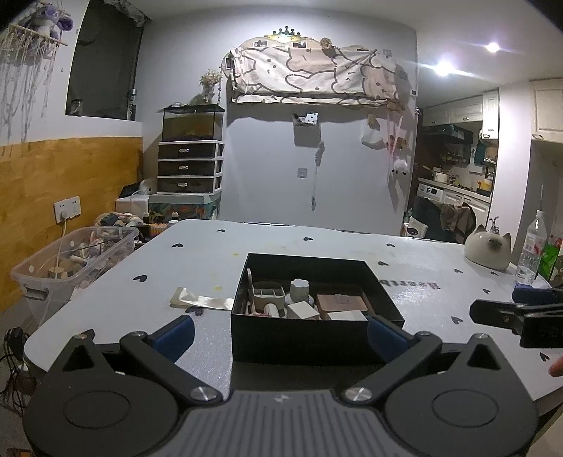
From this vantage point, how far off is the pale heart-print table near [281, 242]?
2.3 ft
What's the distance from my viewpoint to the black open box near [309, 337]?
0.9 ft
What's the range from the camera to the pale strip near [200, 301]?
1.3 ft
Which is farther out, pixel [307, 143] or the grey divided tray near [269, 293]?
Pixel [307, 143]
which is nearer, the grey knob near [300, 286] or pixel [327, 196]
The grey knob near [300, 286]
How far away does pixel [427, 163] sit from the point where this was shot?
10.7 ft
